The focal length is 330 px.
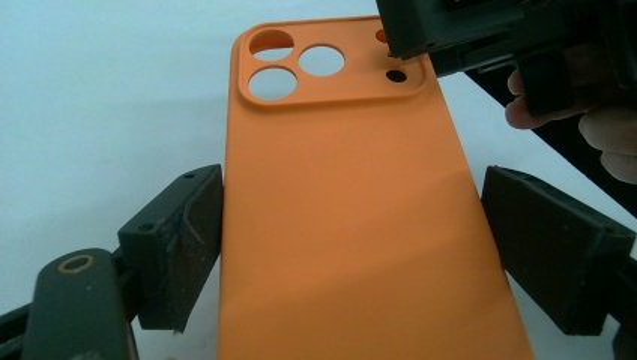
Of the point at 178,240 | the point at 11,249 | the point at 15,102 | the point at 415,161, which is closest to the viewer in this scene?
the point at 178,240

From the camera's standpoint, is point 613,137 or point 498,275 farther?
point 613,137

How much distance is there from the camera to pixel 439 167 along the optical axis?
9.1cm

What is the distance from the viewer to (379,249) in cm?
8.0

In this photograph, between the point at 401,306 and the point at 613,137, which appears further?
the point at 613,137

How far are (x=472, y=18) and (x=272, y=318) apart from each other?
0.336 feet

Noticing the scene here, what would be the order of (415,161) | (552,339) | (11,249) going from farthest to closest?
(552,339), (11,249), (415,161)

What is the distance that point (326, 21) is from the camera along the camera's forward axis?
0.120 m

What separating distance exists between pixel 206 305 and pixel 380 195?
9.4 cm

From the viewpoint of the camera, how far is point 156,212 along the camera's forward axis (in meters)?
0.068

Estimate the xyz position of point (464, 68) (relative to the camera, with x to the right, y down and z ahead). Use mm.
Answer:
(69, -53, 153)

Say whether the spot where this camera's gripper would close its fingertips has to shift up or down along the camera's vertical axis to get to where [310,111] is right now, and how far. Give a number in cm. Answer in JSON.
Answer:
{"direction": "up", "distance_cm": 2.3}

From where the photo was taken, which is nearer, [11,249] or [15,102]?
[11,249]

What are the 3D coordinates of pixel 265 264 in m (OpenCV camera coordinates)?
(-0.013, 0.020, 0.078)

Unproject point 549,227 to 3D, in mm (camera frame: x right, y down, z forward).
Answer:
(51, 10, 71)

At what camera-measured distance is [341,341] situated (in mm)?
72

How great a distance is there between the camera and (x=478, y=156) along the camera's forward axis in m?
0.304

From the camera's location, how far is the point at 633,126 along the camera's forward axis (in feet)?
0.433

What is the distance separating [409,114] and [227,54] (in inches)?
8.01

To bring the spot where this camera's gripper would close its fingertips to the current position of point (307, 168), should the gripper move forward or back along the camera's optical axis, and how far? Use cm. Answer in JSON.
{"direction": "back", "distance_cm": 2.2}

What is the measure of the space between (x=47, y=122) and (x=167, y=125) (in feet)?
0.182

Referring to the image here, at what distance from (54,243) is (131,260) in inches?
3.80

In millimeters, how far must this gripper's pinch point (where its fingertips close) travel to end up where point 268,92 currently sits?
158

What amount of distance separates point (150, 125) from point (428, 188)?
0.162 m

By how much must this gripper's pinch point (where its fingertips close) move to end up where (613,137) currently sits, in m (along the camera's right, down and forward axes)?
(0.116, -0.020, 0.026)

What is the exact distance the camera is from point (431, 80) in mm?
106

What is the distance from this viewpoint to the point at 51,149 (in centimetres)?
15.4
